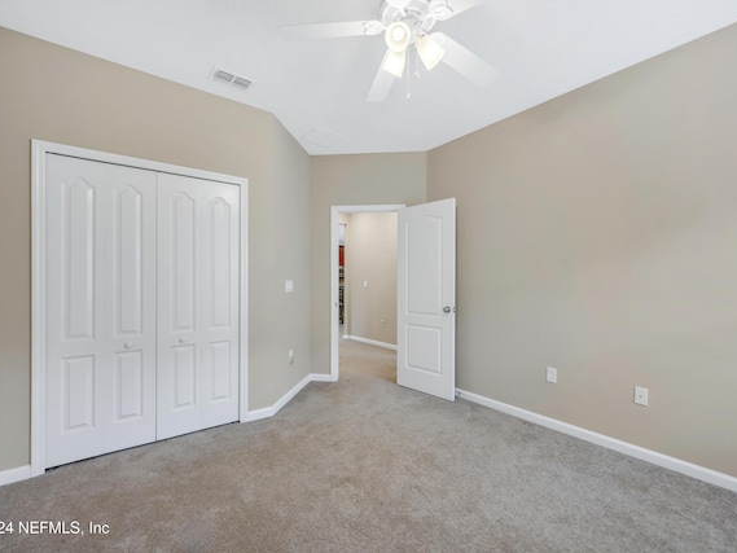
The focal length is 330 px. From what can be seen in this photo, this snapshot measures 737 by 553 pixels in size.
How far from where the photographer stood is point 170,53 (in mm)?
2259

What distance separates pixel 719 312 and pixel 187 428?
377 cm

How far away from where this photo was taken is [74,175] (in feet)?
7.42

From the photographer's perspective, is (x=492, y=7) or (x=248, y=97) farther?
(x=248, y=97)

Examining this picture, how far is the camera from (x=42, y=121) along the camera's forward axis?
2.17 meters

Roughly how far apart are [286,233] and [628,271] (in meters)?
2.93

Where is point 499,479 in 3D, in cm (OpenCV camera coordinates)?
(82, 127, 204)

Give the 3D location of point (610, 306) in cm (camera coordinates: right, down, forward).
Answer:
(180, 22, 239)

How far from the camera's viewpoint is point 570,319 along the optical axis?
2619 mm

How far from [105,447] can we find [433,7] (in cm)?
334

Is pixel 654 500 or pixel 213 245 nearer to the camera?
pixel 654 500

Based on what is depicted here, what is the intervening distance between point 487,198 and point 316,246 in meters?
2.01

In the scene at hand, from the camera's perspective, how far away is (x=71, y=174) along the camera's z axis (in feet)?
7.40

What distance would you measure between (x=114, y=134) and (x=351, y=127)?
189 centimetres

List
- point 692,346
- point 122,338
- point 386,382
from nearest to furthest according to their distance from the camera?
point 692,346, point 122,338, point 386,382

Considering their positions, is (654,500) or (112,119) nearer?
(654,500)

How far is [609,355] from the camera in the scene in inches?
94.1

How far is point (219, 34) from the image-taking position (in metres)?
2.05

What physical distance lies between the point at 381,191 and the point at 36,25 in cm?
287

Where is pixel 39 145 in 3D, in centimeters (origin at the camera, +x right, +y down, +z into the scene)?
(-205, -82, 214)

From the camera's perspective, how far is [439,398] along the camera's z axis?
11.2ft

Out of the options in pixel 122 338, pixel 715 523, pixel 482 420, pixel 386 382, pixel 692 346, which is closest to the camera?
pixel 715 523

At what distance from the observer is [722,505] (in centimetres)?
176
